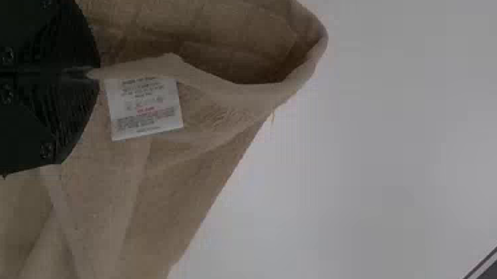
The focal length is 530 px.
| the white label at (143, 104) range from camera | 0.272 metres |
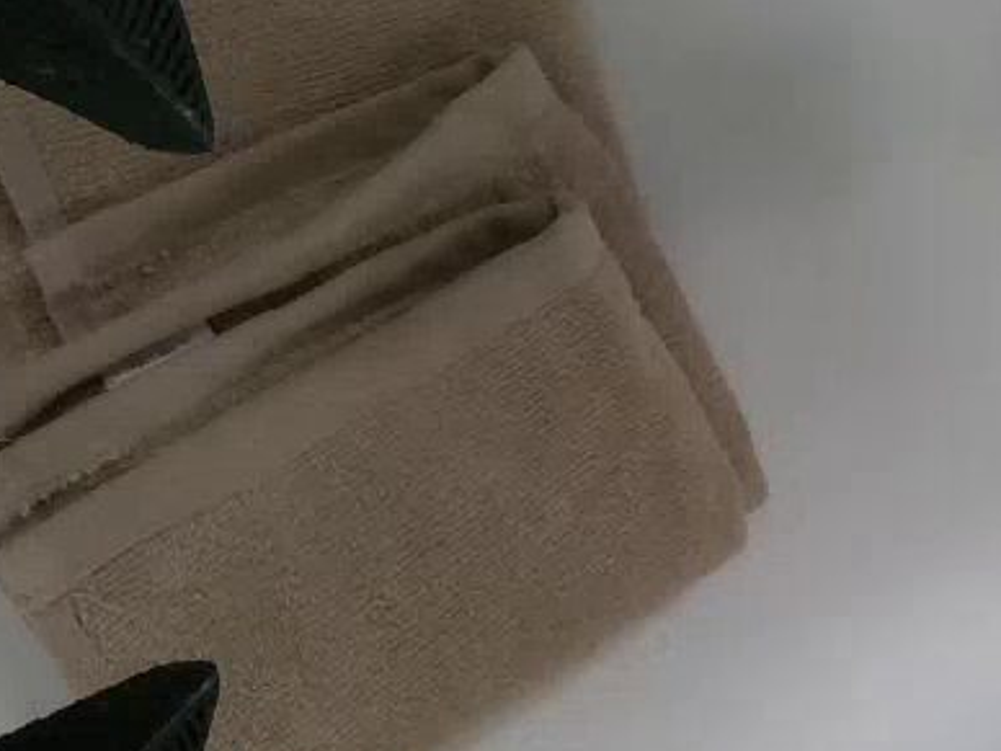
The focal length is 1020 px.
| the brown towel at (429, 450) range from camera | 0.260 metres |
